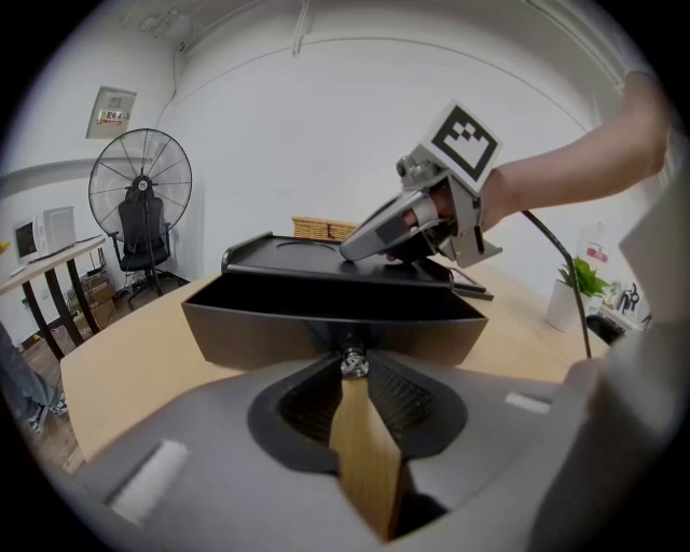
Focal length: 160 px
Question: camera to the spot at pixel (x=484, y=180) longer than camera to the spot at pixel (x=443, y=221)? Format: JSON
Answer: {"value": false}

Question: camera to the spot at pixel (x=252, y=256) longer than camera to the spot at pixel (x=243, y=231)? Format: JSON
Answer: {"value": false}

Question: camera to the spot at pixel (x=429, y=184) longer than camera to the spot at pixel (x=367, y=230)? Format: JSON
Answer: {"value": false}

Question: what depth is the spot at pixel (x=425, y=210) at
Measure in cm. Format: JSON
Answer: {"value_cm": 13.4}

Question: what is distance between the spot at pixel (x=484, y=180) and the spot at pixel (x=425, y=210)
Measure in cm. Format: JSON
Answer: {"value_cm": 5.8}

